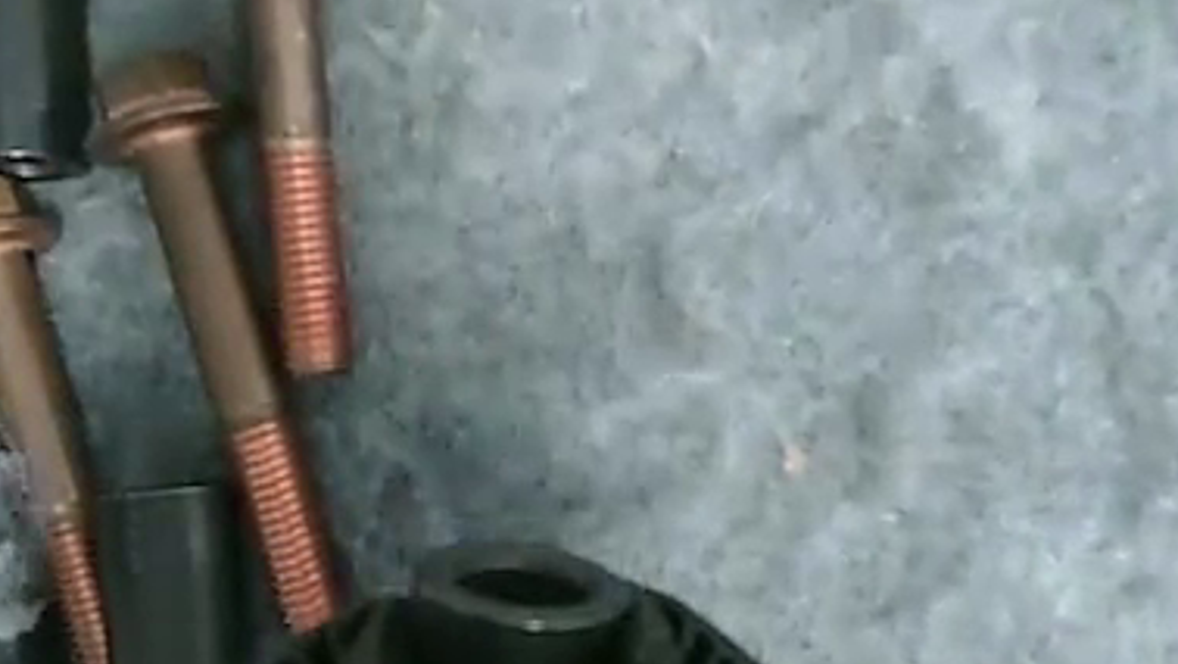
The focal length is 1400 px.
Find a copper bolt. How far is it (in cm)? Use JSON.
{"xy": [160, 110], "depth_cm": 17.3}
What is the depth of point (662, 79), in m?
0.164
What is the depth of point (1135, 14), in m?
0.147
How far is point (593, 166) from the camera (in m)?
0.167
